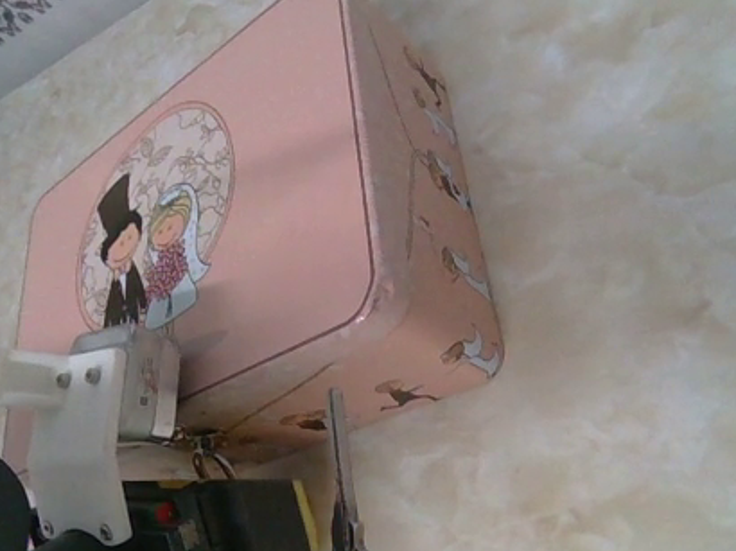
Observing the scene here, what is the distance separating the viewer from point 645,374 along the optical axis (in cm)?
25.2

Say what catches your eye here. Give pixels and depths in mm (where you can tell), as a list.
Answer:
- key (340, 460)
- pink tin (252, 194): 286 mm

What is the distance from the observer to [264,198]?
0.28 meters

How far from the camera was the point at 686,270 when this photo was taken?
258 millimetres

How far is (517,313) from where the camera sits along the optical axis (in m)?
0.29

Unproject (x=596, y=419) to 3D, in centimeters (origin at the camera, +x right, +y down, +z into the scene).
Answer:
(8.3, 5.2, 25.6)

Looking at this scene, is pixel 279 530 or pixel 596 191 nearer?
pixel 279 530

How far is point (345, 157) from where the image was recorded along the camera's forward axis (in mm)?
258

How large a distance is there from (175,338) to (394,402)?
9.4 cm

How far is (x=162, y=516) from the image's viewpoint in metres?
0.23

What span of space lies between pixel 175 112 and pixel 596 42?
0.648ft

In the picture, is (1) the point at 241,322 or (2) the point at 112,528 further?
(1) the point at 241,322

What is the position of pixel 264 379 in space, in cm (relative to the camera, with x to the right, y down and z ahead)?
(-3.7, 3.7, 25.0)

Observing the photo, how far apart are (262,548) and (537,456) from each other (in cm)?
10.9

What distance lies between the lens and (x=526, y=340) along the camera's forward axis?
285 millimetres

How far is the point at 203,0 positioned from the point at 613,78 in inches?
14.63

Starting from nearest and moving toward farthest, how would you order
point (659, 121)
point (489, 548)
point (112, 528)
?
point (112, 528) → point (489, 548) → point (659, 121)

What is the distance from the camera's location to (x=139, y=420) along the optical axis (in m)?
0.24
